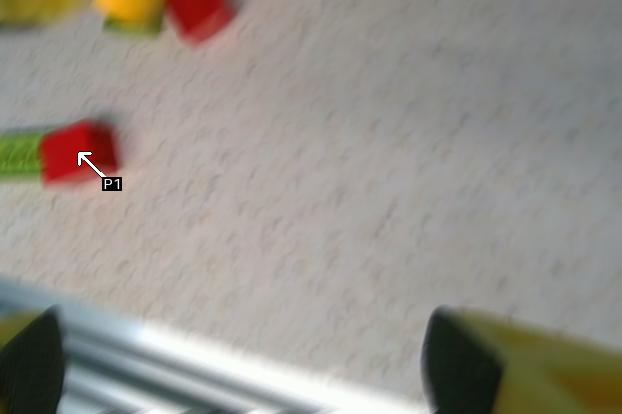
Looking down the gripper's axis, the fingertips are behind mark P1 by 0.231 meters.
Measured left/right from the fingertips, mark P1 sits 0.101 meters to the left.
